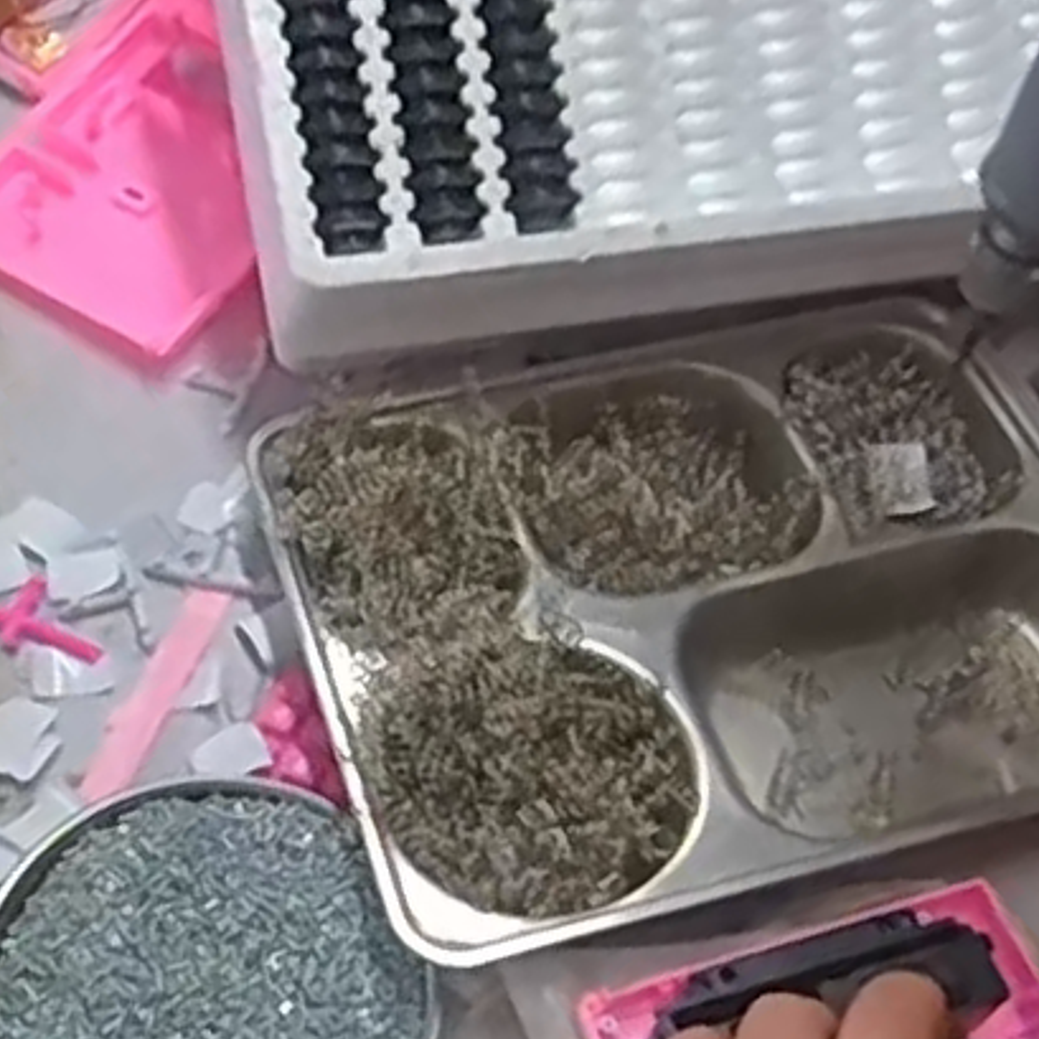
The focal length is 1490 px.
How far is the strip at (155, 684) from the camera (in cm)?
51.1
